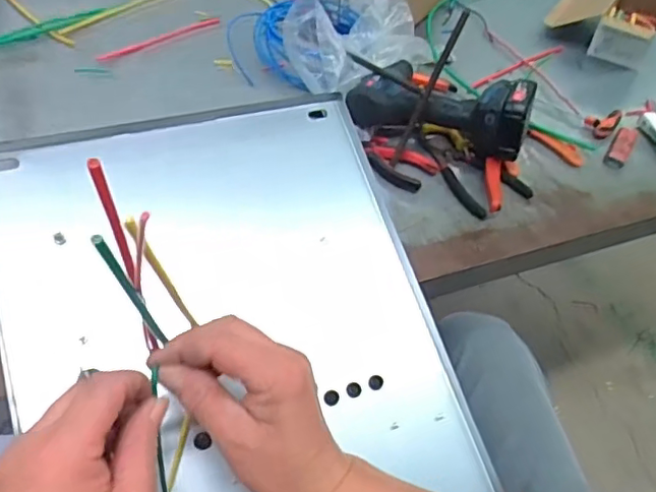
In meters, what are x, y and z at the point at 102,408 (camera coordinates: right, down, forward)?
(-0.118, 0.085, 0.316)

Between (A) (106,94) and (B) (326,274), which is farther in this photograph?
(A) (106,94)

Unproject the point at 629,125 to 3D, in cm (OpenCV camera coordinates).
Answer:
(41.9, -16.8, 84.0)

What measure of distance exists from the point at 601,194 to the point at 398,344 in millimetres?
383

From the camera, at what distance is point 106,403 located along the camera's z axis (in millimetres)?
320

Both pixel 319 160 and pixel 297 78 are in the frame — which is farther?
pixel 297 78

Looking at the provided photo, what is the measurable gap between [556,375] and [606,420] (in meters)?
0.132

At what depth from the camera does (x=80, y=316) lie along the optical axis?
0.466 metres

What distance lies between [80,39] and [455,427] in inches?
29.05

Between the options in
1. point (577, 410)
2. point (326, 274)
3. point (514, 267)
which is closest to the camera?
point (326, 274)

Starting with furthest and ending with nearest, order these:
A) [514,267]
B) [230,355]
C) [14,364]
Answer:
[514,267]
[14,364]
[230,355]

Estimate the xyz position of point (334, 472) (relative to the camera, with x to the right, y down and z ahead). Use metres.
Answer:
(0.004, 0.141, 0.376)

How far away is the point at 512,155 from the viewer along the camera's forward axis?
697 millimetres

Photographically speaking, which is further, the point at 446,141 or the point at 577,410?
the point at 577,410

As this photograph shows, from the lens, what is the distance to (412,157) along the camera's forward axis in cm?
73.9

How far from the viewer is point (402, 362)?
0.513 m

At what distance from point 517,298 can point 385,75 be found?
850 millimetres

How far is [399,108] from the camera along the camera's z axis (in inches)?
28.51

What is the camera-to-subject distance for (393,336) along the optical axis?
0.520 metres

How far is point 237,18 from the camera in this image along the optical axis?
882mm

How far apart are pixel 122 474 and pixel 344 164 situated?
34.3 cm

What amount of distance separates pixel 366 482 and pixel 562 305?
120.3 centimetres

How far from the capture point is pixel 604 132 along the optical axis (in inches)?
31.19
